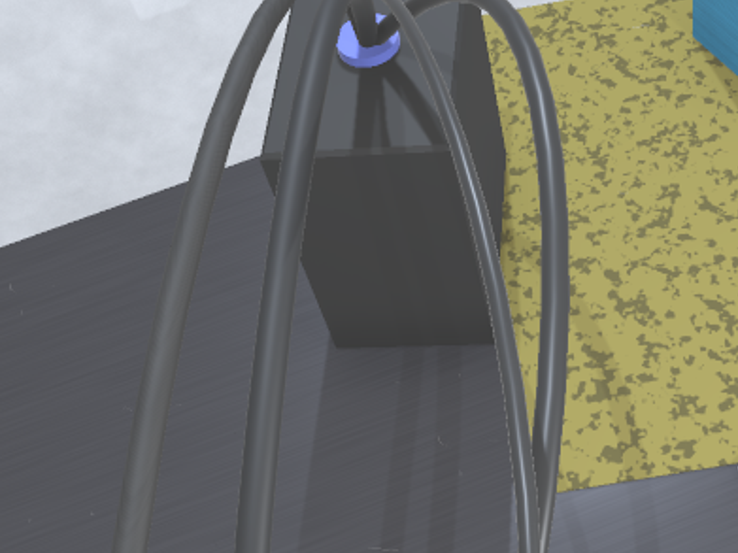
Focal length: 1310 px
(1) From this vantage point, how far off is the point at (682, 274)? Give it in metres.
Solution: The point at (682, 274) is at a depth of 0.628 m.
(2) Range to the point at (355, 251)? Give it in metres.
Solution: In this image, the depth of the point at (355, 251) is roughly 0.576 m.
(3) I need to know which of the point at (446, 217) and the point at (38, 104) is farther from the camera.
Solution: Between the point at (446, 217) and the point at (38, 104), the more distant from the lens is the point at (38, 104).
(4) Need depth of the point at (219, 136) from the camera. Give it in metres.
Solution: The distance from the camera to the point at (219, 136) is 0.348 m.
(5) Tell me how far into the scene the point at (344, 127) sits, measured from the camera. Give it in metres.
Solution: The point at (344, 127) is at a depth of 0.532 m.
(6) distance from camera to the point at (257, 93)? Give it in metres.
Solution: The point at (257, 93) lies at roughly 1.179 m from the camera.
